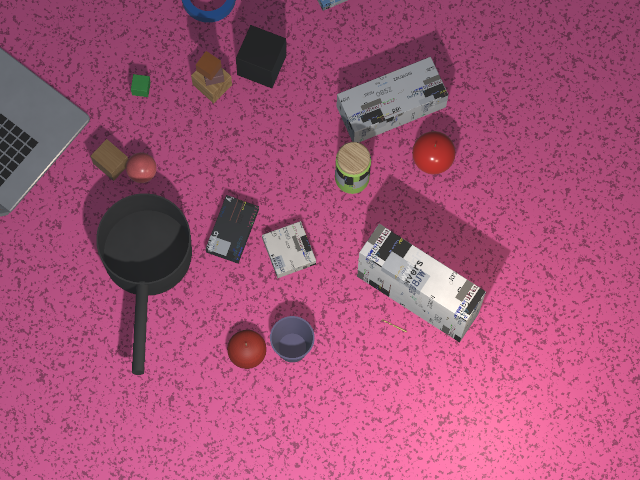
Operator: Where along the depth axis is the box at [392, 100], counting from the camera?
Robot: Approximately 3.90m.
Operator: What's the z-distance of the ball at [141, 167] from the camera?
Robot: Roughly 3.88m.
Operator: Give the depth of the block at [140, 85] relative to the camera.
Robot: Estimated at 3.94m.
